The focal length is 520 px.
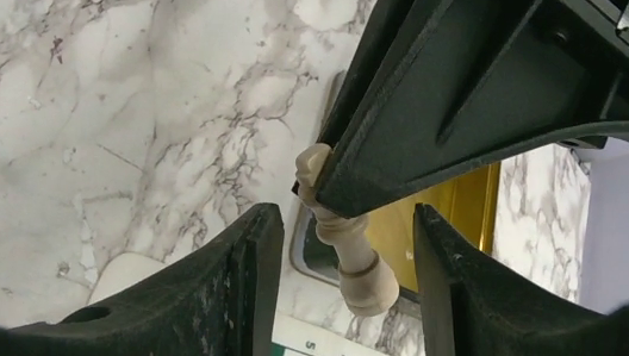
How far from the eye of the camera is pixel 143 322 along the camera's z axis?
71mm

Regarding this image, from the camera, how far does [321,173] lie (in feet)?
0.453

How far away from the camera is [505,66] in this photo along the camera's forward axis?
138 millimetres

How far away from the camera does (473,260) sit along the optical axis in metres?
0.097

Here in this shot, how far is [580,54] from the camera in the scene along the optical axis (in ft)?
0.463

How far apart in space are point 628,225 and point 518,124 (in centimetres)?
66.6

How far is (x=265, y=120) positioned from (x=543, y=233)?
1.379 ft

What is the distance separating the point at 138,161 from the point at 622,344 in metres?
0.302

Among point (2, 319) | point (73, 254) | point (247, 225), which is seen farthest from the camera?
point (73, 254)

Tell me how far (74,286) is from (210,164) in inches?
4.07

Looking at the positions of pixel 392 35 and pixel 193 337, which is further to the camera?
pixel 392 35

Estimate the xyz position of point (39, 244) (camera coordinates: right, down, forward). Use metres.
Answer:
(-0.136, 0.033, 0.272)

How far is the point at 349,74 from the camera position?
6.26 inches

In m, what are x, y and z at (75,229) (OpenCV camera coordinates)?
(-0.124, 0.026, 0.284)

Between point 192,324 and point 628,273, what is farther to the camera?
point 628,273

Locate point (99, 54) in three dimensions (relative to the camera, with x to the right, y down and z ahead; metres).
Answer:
(-0.122, -0.071, 0.303)

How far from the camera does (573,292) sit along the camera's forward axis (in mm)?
650

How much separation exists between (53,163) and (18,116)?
29 millimetres

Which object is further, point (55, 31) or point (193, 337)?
point (55, 31)

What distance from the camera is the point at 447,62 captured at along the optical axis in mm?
134

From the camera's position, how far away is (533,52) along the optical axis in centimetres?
14.0

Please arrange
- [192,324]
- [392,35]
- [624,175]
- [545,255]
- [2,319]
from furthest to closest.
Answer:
1. [624,175]
2. [545,255]
3. [2,319]
4. [392,35]
5. [192,324]
